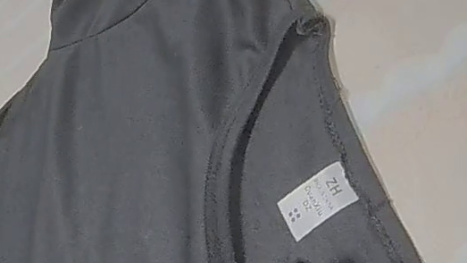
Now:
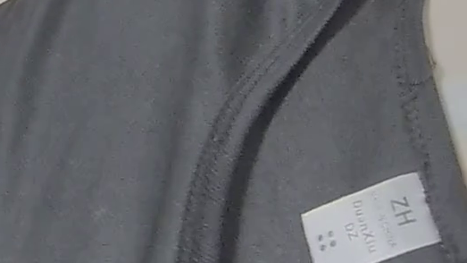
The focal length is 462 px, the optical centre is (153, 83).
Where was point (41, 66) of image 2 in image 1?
[70, 140]
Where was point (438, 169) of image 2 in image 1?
[351, 155]
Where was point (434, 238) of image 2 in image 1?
[355, 197]
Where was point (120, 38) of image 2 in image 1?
[128, 108]
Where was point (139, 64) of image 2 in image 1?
[148, 126]
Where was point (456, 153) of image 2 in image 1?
[361, 143]
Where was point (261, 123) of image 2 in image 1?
[239, 150]
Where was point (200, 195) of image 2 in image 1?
[211, 206]
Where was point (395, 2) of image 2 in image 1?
[310, 50]
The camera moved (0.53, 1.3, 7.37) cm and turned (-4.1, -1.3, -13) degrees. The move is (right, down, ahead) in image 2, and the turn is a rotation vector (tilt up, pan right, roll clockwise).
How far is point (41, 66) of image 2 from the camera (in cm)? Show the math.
Match in image 1: (70, 140)
Lens distortion: small
Without the rotation = (70, 140) rotated by (4.1, 1.3, 13) degrees = (74, 88)
Disparity in x = 74 - 41 = 33 px
Pixels from centre = 74 - 153 = -79 px
Depth = (focal length * move right - pixels from centre * move ahead) / disparity = (462 * 0.53 - (-79) * 7.37) / 33 = (244.86 - (-582.23)) / 33 = 827.09 / 33 = 25.1 cm
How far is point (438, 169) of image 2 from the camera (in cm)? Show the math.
Match in image 1: (351, 155)
Lens distortion: too large to triangulate
Depth ≈ 10.2 cm
